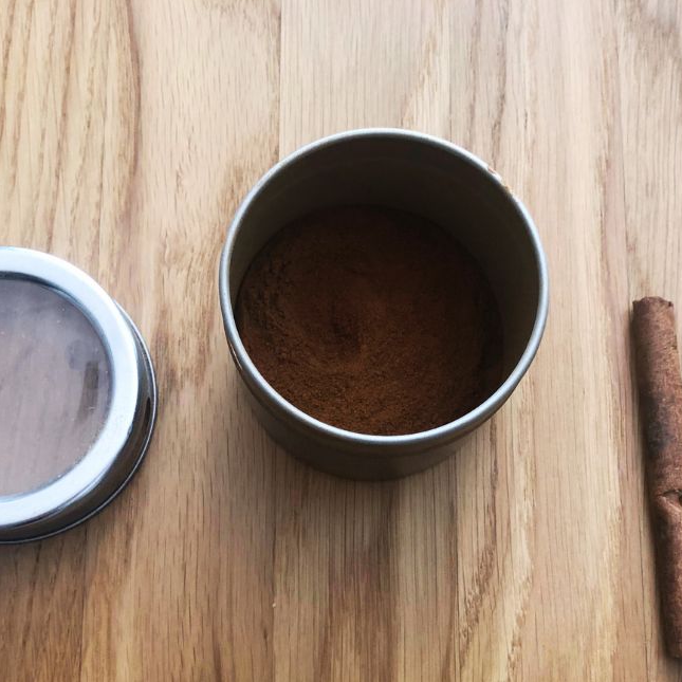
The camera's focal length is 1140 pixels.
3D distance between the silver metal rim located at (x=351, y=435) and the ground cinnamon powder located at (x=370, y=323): 3.7 cm
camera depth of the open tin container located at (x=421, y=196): 23.4 cm
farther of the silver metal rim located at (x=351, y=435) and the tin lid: the tin lid
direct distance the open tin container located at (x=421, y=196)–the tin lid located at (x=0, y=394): 9.8 cm
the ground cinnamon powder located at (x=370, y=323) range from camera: 23.4 cm
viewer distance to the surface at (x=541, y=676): 24.7 cm
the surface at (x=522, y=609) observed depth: 24.8 cm
